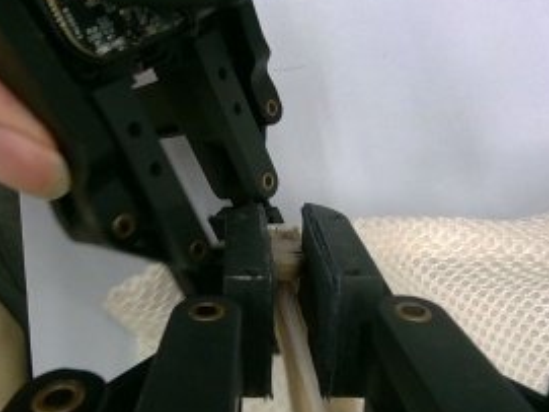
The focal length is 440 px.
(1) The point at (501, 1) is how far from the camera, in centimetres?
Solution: 20.6 cm
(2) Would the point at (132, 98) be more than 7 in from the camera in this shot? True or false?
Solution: false
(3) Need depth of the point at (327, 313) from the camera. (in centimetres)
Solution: 7.6 cm
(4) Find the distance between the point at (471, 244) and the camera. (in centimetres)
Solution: 14.5 cm
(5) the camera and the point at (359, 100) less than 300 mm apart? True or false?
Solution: true
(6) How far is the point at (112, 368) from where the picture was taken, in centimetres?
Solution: 15.2 cm
